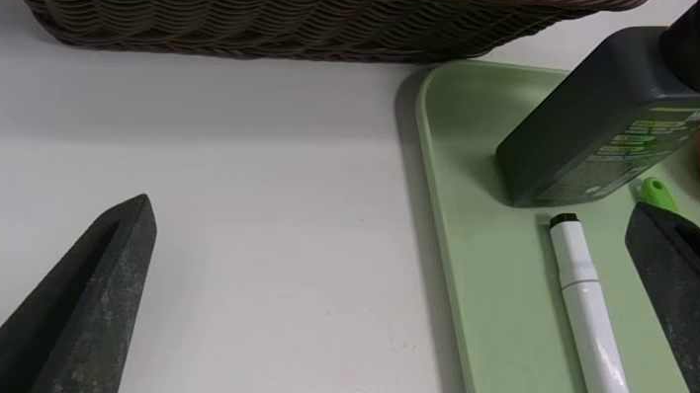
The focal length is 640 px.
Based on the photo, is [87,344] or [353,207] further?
[353,207]

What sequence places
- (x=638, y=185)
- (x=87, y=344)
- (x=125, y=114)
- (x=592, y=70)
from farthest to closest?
(x=638, y=185), (x=125, y=114), (x=592, y=70), (x=87, y=344)

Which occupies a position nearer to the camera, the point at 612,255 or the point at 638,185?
the point at 612,255

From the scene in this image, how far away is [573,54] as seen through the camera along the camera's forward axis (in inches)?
15.85

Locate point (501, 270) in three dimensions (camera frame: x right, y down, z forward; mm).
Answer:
(74, 36, 310)

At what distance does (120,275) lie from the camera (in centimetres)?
10.4

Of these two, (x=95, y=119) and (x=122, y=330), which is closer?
(x=122, y=330)

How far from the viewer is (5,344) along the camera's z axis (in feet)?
0.265

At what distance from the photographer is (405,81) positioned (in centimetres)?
34.9

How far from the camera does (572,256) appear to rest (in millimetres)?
312

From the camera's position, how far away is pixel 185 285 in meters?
0.262

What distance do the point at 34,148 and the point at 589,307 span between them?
26.0 centimetres

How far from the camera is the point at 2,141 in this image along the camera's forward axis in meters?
0.266

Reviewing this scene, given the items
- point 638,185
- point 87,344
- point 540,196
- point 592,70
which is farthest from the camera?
point 638,185

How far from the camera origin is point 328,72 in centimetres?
33.4

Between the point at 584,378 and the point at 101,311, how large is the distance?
0.845 ft

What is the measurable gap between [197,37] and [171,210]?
84 millimetres

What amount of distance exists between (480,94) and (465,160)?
0.148 feet

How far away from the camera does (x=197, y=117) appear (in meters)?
0.299

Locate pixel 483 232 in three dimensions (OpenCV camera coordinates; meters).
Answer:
(0.066, 0.018, 0.317)

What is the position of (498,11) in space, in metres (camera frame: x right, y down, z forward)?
(0.064, -0.080, 0.282)

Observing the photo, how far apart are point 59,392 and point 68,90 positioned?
23.9 centimetres

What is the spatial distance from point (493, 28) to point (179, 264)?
18.2 cm
